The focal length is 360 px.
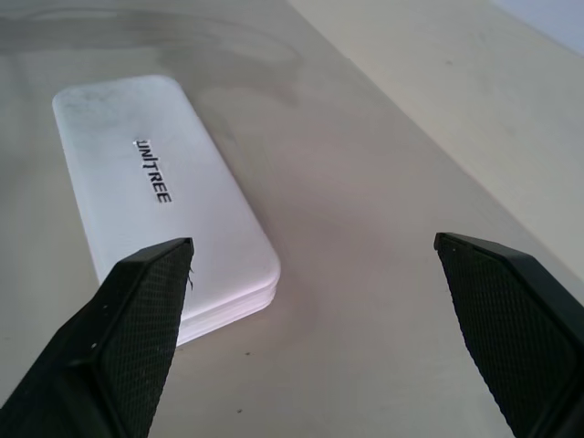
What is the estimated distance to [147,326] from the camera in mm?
71

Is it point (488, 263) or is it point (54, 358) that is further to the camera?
point (488, 263)

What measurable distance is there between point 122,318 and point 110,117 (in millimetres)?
240

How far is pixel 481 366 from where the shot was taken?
0.080 meters

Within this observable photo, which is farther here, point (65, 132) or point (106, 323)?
point (65, 132)

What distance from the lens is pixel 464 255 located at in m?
0.087

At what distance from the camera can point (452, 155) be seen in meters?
0.332

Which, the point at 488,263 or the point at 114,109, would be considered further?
the point at 114,109

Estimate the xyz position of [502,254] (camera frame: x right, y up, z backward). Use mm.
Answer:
(45, -7, -75)

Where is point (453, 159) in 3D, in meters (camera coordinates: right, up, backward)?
(0.153, 0.055, -0.328)

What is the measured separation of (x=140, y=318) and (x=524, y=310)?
0.072m

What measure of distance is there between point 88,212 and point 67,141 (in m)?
0.062

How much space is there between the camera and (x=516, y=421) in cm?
6.8

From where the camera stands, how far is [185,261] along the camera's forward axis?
0.098 meters

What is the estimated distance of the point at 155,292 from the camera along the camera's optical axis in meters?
0.075

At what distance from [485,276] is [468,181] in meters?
0.266

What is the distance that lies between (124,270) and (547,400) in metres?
0.080

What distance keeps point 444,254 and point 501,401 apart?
3.8 centimetres

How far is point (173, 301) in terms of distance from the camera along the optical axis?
0.087 m

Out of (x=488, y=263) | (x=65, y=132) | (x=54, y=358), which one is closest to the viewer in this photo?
(x=54, y=358)

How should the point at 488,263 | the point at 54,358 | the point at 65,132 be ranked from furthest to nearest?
1. the point at 65,132
2. the point at 488,263
3. the point at 54,358

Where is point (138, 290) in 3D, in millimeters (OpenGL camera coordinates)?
(-28, -14, -68)

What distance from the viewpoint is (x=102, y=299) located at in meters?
0.065
